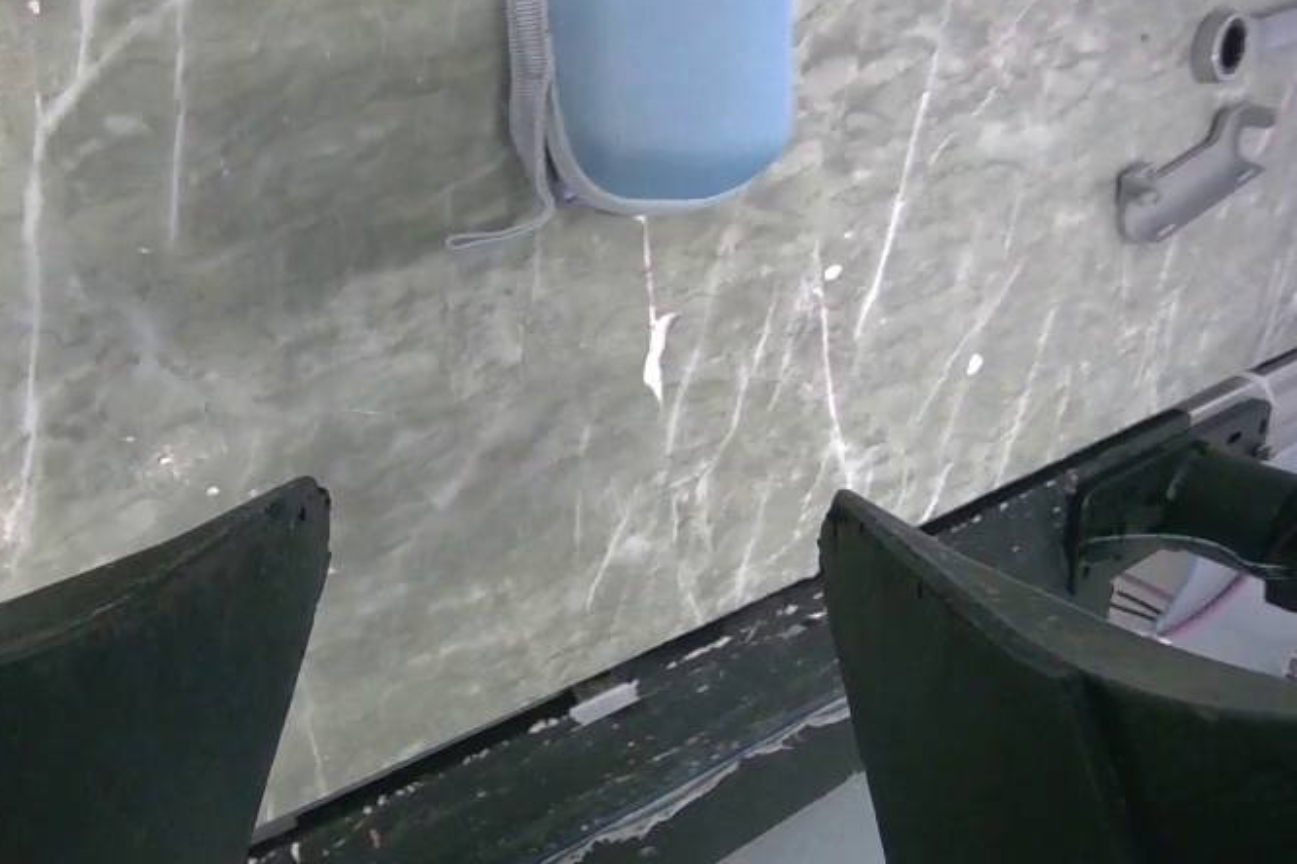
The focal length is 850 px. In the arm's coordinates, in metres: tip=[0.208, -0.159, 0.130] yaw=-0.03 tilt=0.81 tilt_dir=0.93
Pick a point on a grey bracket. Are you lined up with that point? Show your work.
Grey bracket: pixel (1165, 196)
Where the gripper would land if lowered vertically: (377, 369)
Error right in the picture ≈ 0.400 m
Error up in the picture ≈ 0.053 m
Picture right, in the arm's axes = (cos(yaw), sin(yaw)) = (cos(-0.03), sin(-0.03)) = (1.000, -0.030)
Picture up, in the arm's axes = (-sin(yaw), cos(yaw)) = (0.030, 1.000)
Move = error right · picture right + error up · picture up = 0.400 · (1.000, -0.030) + 0.053 · (0.030, 1.000) = (0.402, 0.041) m
Target = tip + move = (0.208, -0.159) + (0.402, 0.041) = (0.610, -0.118) m
Distance to move = √(0.402² + 0.041²) = 0.404 m
Lined up (within 0.02 m)? 0.404 ≥ 0.02, so no
